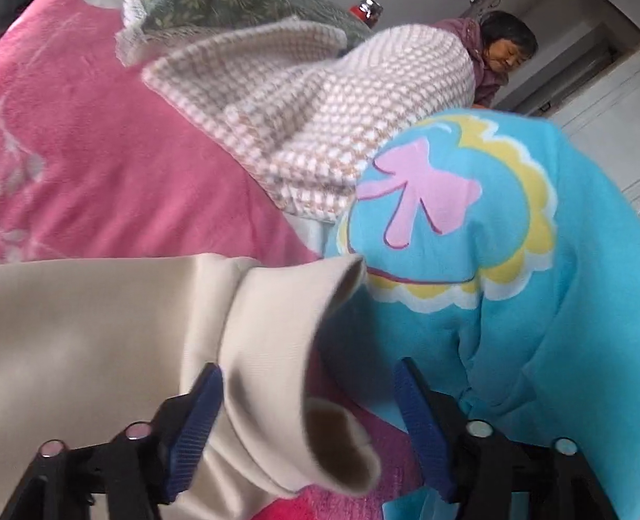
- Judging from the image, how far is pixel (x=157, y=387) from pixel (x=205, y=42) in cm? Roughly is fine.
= 28
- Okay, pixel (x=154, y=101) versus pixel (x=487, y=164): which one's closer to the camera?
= pixel (x=487, y=164)
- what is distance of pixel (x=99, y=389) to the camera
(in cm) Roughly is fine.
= 12
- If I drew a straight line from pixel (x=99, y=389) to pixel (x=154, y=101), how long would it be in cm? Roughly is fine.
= 22
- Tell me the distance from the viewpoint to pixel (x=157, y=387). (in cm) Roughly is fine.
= 13
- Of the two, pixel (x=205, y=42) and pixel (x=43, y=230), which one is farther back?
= pixel (x=205, y=42)
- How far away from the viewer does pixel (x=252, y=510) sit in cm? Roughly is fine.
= 13
